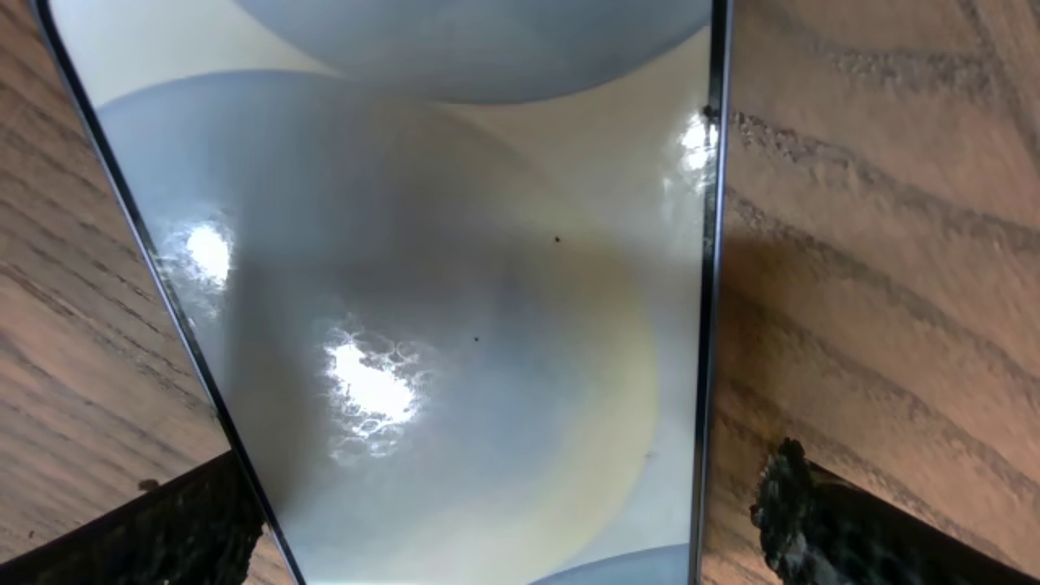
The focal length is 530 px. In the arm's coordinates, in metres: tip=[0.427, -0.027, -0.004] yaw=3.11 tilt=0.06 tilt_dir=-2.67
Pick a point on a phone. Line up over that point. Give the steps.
Phone: at (416, 173)
Spot straight below the gripper: (516, 480)
Offset right in the picture ≈ -0.014 m
Offset up in the picture ≈ 0.055 m
Picture right, in the arm's axes = (cos(yaw), sin(yaw)) = (cos(3.11), sin(3.11)) = (-1.000, 0.032)
Picture up, in the arm's axes = (-sin(yaw), cos(yaw)) = (-0.032, -1.000)
Move = offset right × picture right + offset up × picture up = -0.014 × (-1.000, 0.032) + 0.055 × (-0.032, -1.000) = (0.012, -0.055) m
Goal = tip + move = (0.427, -0.027) + (0.012, -0.055) = (0.439, -0.082) m
Distance to move = √(0.012² + (-0.055)²) = 0.056 m
Already lined up (within 0.02 m)? 0.056 ≥ 0.02, so no
